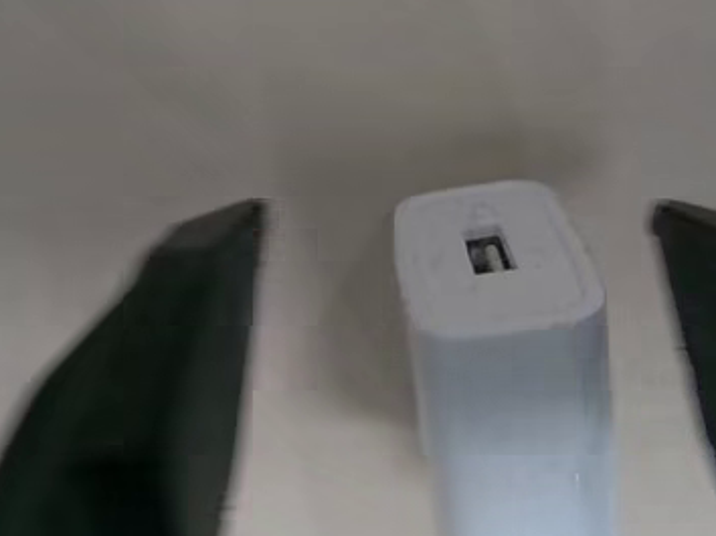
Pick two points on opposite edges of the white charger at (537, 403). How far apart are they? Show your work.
True span ≈ 2.1 cm
Edges: (420, 422), (610, 393)
Apparent span = √((610 − 420)² + (422 − 393)²) = 192 px
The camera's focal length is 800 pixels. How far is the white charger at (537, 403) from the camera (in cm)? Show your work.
Distance from the camera = focal length × true span ÷ apparent span = 800 × 2.1 ÷ 192 = 8.8 cm
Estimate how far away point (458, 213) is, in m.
0.101
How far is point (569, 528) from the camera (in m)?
0.093
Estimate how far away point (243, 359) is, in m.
0.103
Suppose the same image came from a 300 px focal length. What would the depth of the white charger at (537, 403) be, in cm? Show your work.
Distance from the camera = focal length × true span ÷ apparent span = 300 × 2.1 ÷ 192 = 3.3 cm
